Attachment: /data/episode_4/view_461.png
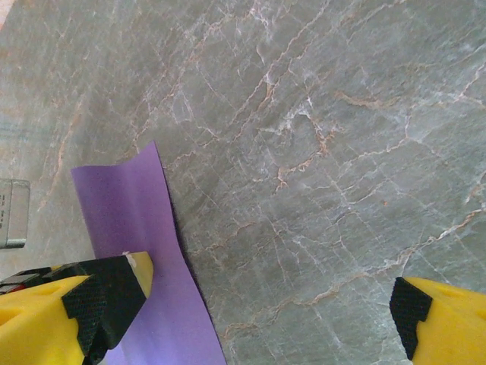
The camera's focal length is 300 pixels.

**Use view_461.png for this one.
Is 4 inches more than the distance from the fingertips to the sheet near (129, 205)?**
no

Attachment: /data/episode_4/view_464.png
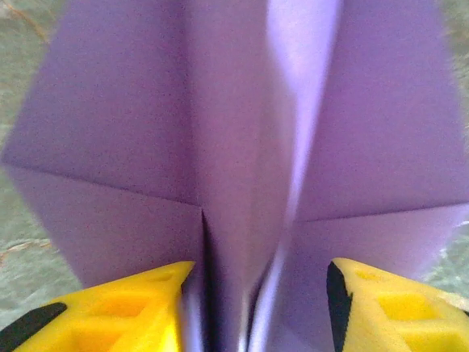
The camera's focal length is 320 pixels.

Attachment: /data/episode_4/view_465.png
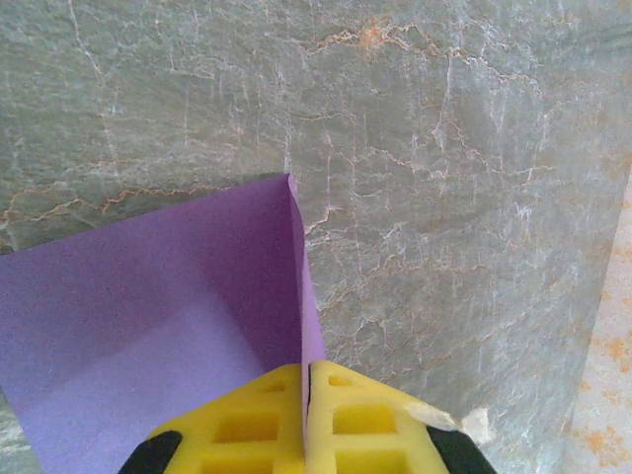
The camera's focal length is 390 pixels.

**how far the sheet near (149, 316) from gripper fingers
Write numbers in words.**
two inches

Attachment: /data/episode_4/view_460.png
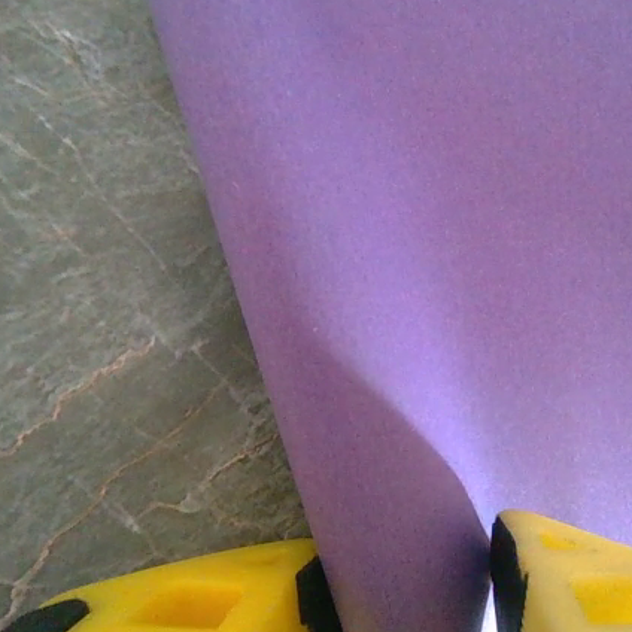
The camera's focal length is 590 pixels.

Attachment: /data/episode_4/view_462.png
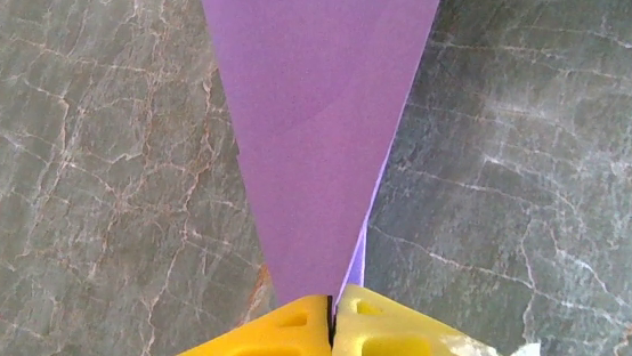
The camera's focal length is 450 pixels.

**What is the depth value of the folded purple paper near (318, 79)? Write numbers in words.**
five inches

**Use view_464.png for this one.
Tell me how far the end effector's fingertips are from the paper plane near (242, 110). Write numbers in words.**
two inches

